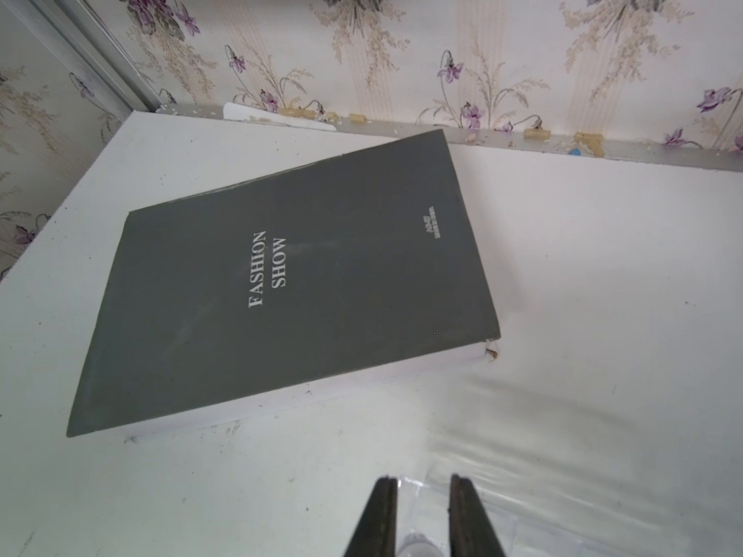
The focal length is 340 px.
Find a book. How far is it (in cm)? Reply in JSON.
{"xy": [298, 286], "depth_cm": 22.9}
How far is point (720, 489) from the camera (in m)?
0.188
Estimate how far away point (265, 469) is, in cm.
22.4
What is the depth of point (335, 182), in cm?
26.4
